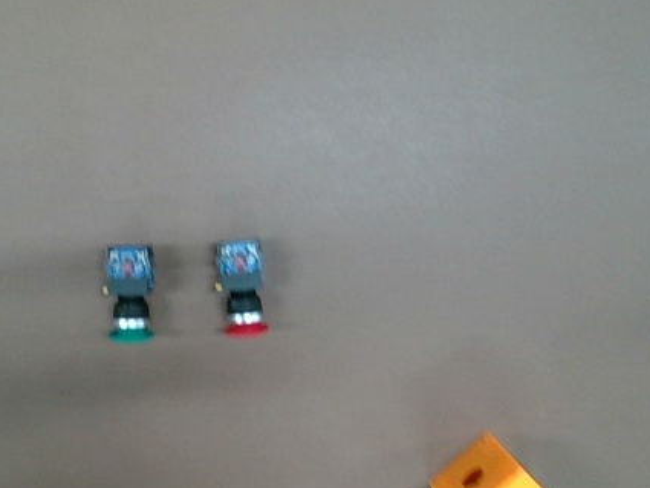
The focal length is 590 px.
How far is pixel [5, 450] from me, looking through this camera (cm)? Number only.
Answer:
48.7
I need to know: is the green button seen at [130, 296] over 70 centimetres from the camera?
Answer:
No
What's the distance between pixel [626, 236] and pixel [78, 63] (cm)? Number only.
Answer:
47.3
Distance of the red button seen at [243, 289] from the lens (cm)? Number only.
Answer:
47.4
